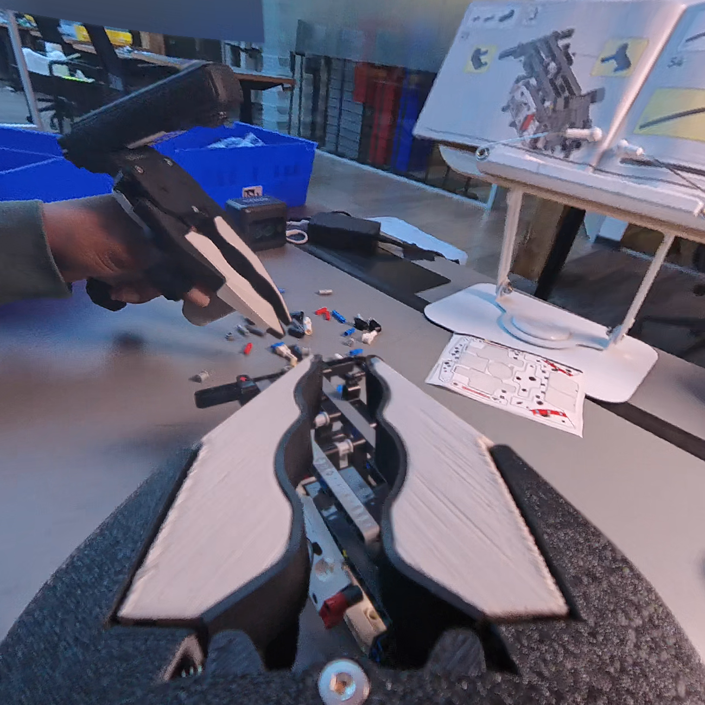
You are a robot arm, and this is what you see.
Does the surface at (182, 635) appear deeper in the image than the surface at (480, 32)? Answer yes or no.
no
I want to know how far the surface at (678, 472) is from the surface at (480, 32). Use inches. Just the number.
17.2
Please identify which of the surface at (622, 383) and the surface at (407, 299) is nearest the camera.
surface at (622, 383)
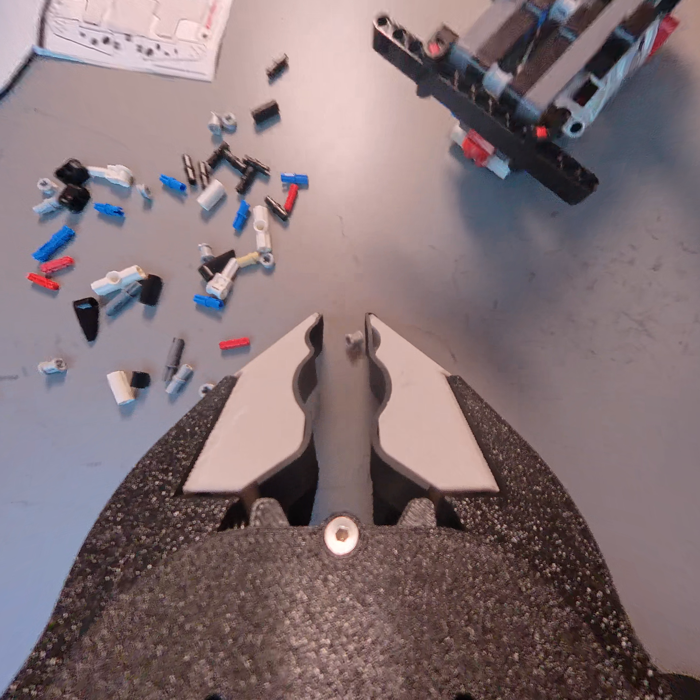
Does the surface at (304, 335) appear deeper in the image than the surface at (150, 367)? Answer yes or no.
no
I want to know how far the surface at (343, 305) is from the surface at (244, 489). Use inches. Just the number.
4.6
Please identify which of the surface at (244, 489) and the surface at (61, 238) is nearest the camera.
surface at (244, 489)
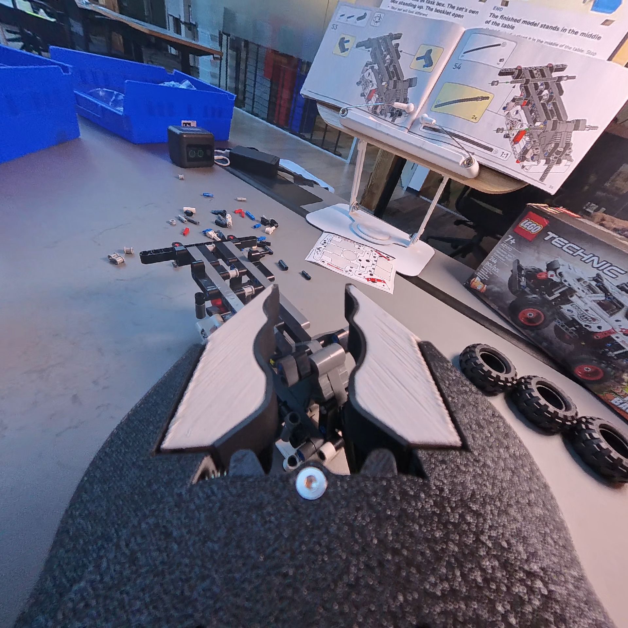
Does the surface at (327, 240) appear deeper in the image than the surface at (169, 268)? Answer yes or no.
yes
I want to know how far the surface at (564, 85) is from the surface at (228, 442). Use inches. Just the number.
18.3
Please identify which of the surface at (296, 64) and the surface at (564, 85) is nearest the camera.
surface at (564, 85)
